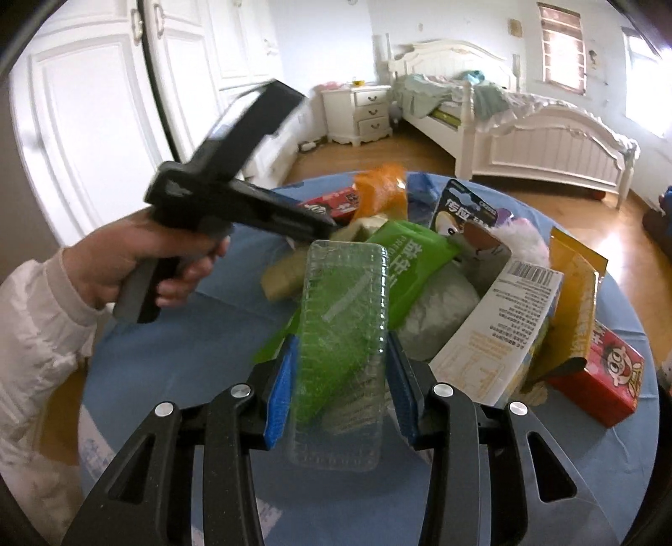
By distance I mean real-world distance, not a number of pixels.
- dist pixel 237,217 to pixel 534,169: 1.84 metres
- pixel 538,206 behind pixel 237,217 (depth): 1.11 metres
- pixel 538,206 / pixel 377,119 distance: 1.74 metres
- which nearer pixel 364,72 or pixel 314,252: Pixel 314,252
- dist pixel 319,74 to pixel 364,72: 0.62 metres
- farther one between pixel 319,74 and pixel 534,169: Pixel 319,74
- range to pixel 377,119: 2.23 metres
